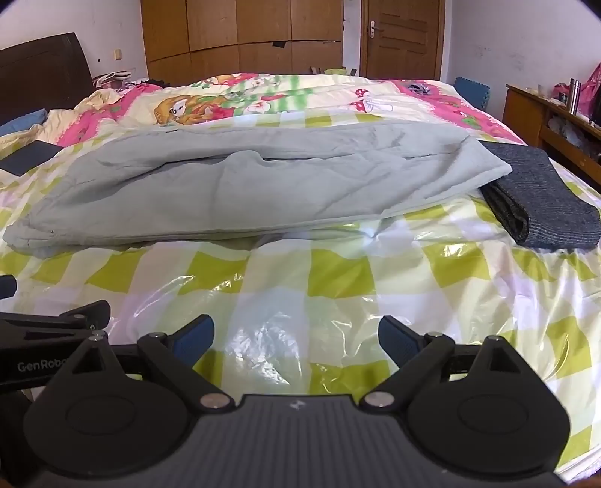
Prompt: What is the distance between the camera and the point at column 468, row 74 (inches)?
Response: About 74.3 in

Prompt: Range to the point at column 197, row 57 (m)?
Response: About 1.781 m

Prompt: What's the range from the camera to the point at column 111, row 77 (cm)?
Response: About 113.8 cm

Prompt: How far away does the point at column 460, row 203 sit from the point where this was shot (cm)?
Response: About 30.3 cm

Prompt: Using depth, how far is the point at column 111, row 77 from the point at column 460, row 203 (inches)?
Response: About 71.5 in

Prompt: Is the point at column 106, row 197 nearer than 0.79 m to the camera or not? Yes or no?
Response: Yes

